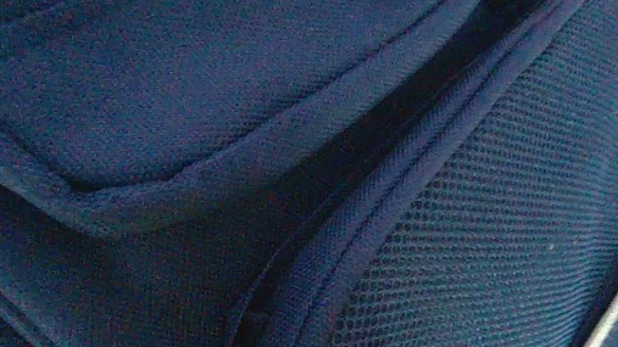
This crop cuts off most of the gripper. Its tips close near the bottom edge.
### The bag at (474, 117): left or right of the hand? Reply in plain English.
Right, as far as I can tell.

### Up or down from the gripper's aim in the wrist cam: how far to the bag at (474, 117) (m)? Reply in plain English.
The bag at (474, 117) is 0.037 meters up.

